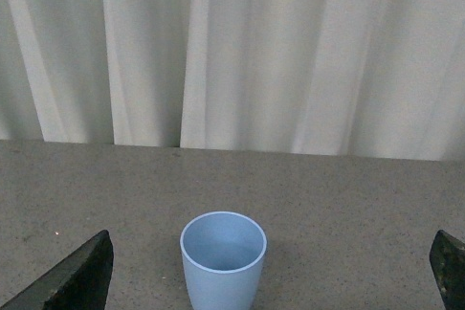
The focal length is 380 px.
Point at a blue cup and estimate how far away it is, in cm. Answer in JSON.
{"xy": [223, 244], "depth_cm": 39.4}
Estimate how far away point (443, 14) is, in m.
0.54
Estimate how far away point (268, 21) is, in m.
0.58
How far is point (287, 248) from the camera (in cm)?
47.8
